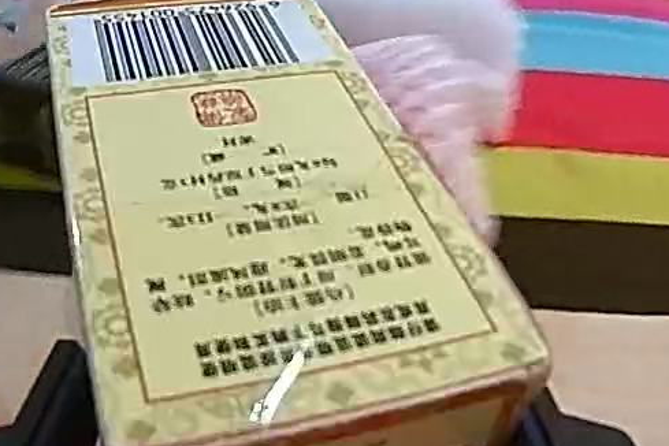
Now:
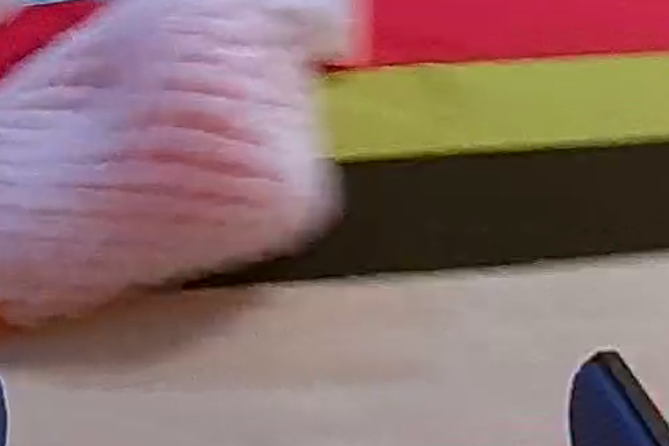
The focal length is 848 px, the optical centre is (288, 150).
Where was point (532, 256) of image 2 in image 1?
[646, 307]
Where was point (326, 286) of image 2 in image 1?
hidden
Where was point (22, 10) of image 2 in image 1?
hidden
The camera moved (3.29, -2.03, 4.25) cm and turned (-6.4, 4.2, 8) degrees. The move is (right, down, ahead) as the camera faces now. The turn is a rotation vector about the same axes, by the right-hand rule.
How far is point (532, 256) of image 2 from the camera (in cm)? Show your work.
Same point in image 1: (646, 307)
Lens distortion: too large to triangulate
Estimated depth ~ 20.2 cm
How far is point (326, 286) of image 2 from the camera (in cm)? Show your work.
Same point in image 1: hidden, so can't triangulate
Estimated depth ~ 20.2 cm
